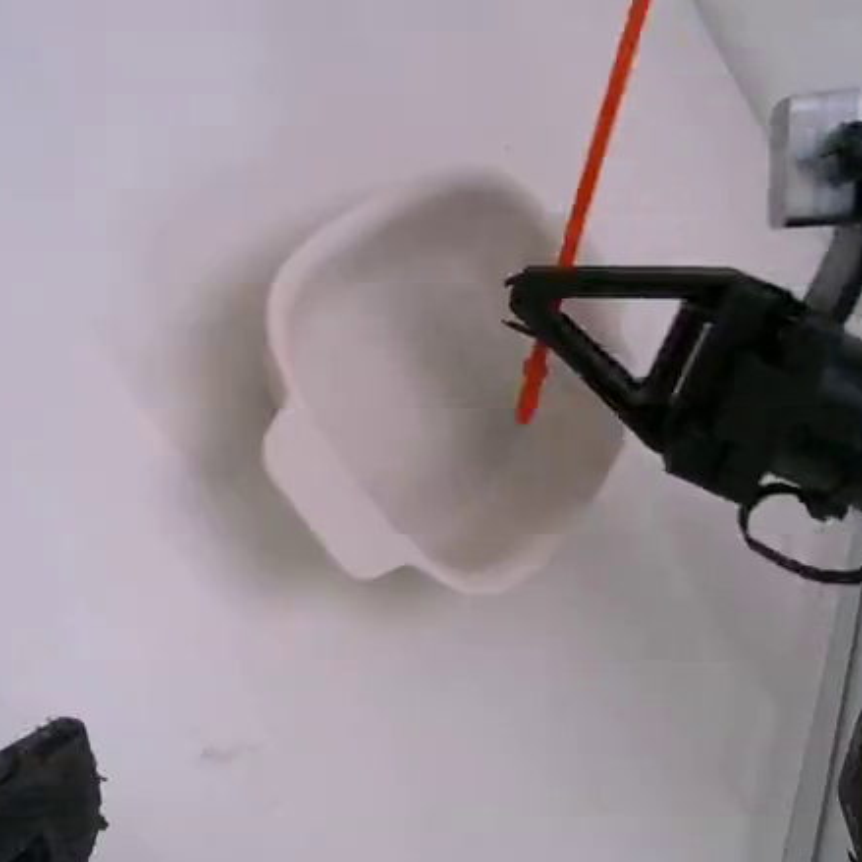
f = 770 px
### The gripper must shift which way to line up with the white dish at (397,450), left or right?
Left

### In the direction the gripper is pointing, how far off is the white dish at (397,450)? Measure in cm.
21.5 cm

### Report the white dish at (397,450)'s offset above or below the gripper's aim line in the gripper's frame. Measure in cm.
Down by 5.5 cm

